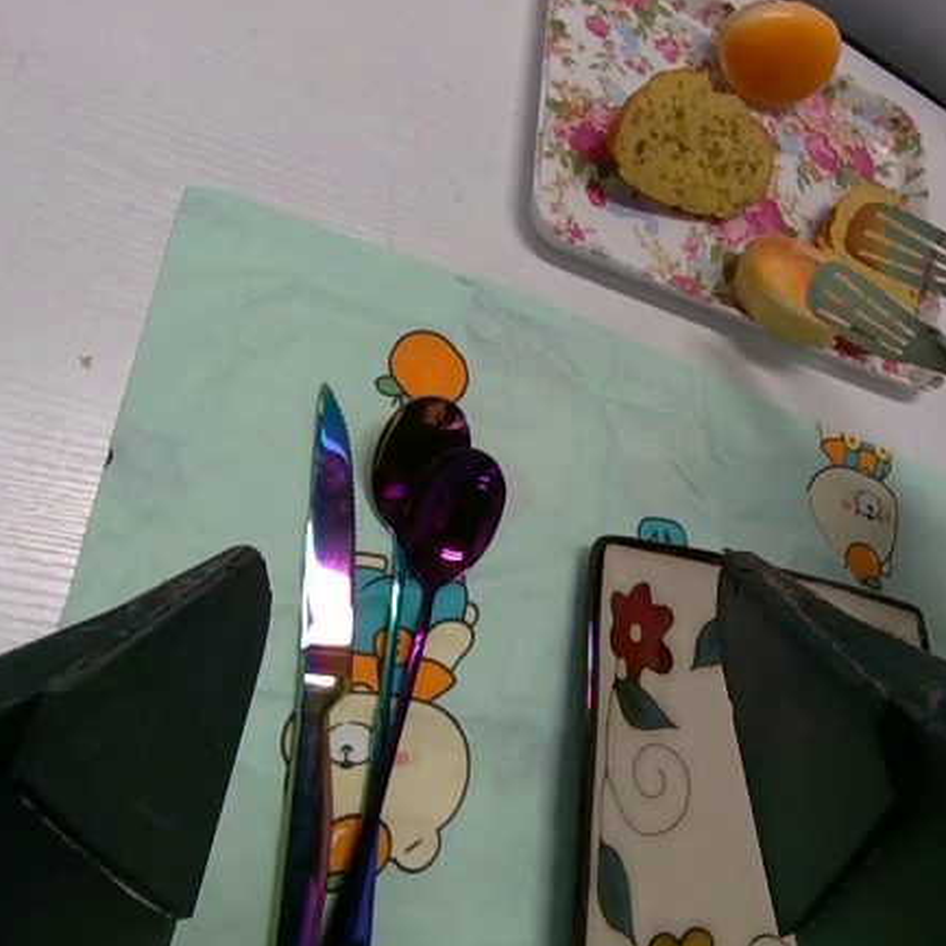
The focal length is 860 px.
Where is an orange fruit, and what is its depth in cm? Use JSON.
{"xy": [779, 49], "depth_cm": 47.9}
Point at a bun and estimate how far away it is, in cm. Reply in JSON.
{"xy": [781, 284], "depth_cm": 42.5}
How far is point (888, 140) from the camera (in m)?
0.583
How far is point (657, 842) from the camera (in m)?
0.344
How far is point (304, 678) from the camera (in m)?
0.301
